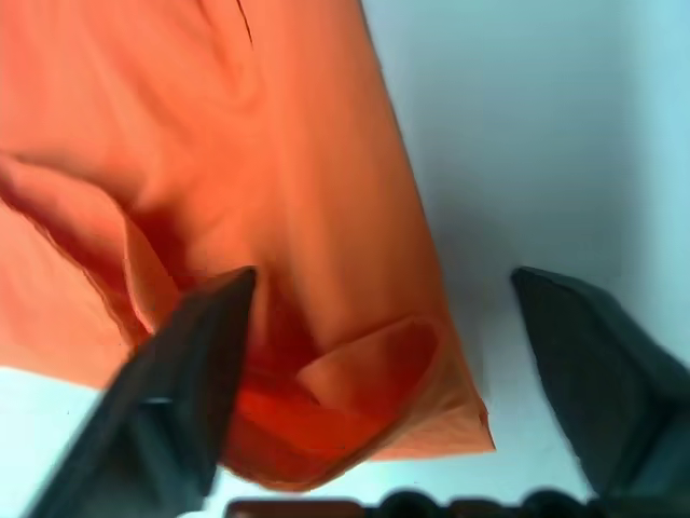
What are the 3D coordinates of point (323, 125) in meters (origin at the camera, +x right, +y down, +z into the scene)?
(-0.005, -0.033, 0.103)

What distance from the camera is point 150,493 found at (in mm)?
66

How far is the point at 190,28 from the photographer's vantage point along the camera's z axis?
0.110m

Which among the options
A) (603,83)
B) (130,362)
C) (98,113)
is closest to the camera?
(130,362)

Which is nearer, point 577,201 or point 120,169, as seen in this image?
point 577,201

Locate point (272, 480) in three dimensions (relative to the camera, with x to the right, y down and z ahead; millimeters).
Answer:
(-14, 43, 83)

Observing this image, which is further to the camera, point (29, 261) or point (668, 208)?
point (29, 261)

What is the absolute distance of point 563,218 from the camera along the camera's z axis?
0.102 meters

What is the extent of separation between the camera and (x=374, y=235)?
0.334ft

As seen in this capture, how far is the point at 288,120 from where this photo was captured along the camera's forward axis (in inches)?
4.11

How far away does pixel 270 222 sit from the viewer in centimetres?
11.5

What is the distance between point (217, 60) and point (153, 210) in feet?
0.150

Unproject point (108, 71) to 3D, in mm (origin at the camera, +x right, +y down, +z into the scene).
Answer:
(-68, -54, 121)

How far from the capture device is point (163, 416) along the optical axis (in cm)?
6.2

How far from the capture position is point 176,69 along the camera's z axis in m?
0.114

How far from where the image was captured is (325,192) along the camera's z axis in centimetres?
10.4

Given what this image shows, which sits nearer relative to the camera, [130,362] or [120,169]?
[130,362]

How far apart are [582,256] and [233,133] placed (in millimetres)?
95

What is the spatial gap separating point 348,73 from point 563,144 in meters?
0.053

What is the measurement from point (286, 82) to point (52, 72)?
0.275 feet

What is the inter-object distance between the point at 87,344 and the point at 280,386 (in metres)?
0.067

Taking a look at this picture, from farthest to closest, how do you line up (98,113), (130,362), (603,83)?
(98,113) > (603,83) > (130,362)

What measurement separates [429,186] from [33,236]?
0.123 m
